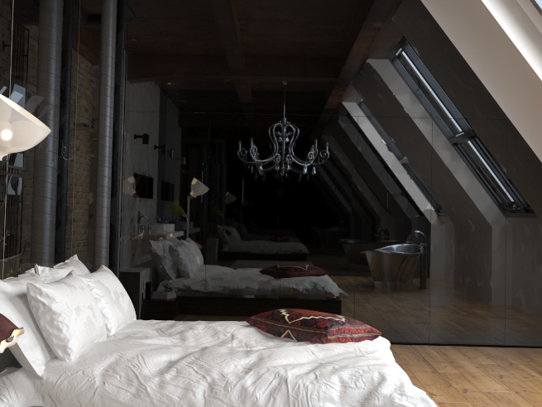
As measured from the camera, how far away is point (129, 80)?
654 cm

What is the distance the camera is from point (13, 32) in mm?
4261

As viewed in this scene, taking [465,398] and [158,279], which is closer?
[465,398]

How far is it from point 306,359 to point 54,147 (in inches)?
97.3

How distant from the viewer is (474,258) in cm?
651

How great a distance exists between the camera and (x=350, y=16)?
6.54m

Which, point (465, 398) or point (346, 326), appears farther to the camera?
point (465, 398)

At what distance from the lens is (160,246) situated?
6.52 metres

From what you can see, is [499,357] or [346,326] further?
[499,357]

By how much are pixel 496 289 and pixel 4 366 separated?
433 centimetres

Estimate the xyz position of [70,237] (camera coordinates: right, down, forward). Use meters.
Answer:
(-1.53, 0.26, 5.60)

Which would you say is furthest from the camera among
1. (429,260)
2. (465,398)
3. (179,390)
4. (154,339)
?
(429,260)

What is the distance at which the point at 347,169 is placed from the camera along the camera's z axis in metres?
6.52

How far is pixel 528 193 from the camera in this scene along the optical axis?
6508 mm

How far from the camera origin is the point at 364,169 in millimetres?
6518

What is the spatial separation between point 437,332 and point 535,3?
9.53ft

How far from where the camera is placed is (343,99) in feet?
21.4

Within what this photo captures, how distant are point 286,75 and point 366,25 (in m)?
0.85

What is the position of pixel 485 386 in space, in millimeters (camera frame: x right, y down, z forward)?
(1426, 1218, 4928)

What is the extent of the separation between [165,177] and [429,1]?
2.79 metres

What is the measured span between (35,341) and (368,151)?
151 inches

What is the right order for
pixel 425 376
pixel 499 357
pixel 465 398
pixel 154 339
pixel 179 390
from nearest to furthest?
pixel 179 390 < pixel 154 339 < pixel 465 398 < pixel 425 376 < pixel 499 357

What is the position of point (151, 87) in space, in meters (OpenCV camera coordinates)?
(-1.07, -1.04, 6.54)
